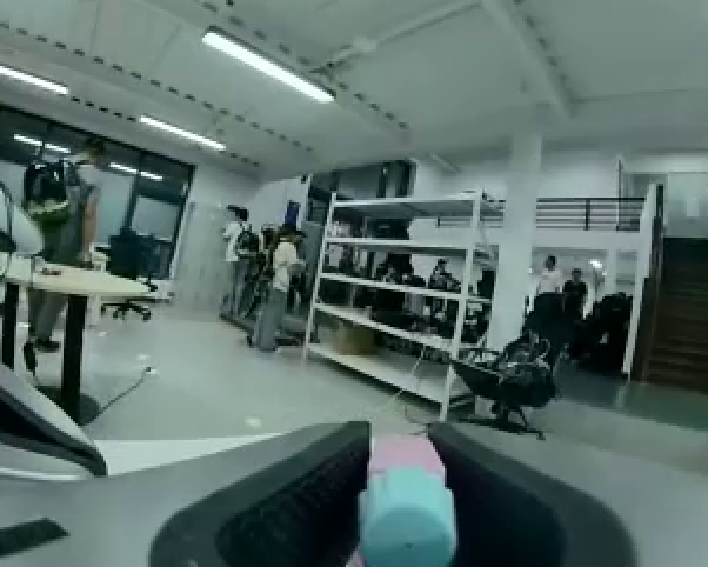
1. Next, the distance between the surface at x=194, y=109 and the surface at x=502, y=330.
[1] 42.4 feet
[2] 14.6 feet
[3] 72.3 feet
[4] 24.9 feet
2
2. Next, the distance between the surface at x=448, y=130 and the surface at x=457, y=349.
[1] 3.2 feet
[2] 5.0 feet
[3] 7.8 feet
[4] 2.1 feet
3
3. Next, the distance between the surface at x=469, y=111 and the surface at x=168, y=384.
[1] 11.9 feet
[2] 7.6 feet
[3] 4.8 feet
1
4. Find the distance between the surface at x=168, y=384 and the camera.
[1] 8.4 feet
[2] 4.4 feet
1
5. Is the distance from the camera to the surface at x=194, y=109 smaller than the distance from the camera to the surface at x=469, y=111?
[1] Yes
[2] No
2
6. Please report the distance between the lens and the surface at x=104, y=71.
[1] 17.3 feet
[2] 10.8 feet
2
